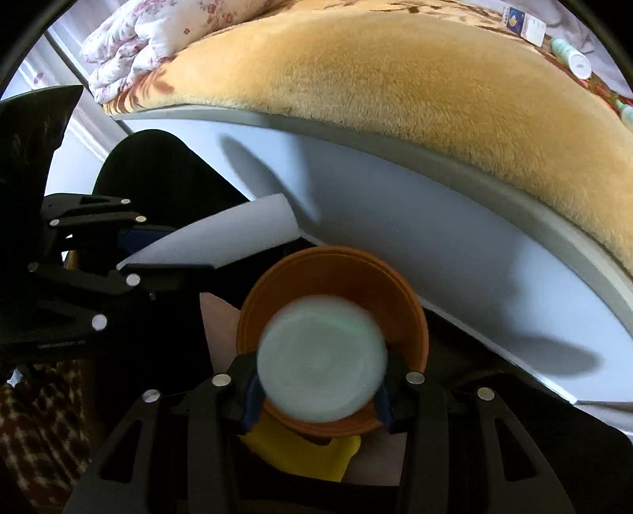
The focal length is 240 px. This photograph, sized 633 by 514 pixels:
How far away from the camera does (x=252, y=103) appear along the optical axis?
15.0cm

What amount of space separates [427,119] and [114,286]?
165 mm

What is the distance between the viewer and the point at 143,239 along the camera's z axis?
11.6 cm

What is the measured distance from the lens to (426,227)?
0.755 ft

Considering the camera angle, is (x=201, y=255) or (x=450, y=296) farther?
(x=450, y=296)

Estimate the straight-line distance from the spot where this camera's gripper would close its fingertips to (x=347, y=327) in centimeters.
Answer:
4.9

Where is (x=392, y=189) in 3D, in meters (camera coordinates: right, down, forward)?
(0.069, -0.080, 0.212)

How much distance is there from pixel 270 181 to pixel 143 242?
29.5cm

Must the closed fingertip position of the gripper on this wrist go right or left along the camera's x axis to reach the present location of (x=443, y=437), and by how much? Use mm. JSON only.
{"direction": "right", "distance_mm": 33}

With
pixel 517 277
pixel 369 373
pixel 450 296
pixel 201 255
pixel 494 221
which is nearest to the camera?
pixel 369 373

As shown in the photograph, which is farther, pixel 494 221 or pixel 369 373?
pixel 494 221

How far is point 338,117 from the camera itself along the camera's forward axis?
127 millimetres

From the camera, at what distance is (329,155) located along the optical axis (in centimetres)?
22.4

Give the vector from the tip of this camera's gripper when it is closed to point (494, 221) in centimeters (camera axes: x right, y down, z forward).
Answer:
(13.7, -7.8, 2.2)

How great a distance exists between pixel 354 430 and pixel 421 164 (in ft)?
0.879

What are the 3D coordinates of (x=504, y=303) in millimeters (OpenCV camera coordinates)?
(233, 36, 238)

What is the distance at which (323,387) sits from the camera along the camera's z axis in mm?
78

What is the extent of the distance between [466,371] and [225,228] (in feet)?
1.634

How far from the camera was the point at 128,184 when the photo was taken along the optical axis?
0.185 m

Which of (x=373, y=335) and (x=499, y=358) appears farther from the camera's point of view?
(x=499, y=358)

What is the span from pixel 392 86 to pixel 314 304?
115mm

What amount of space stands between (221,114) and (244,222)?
16.1 centimetres

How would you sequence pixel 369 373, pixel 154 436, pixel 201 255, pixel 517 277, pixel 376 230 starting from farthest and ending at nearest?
pixel 376 230
pixel 517 277
pixel 201 255
pixel 369 373
pixel 154 436

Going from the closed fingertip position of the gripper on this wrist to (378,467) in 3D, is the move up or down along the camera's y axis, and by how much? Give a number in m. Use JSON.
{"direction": "down", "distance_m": 0.371}

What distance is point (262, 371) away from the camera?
86 millimetres

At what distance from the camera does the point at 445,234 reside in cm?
21.7

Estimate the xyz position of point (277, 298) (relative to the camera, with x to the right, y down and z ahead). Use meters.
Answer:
(-0.063, 0.036, 0.366)
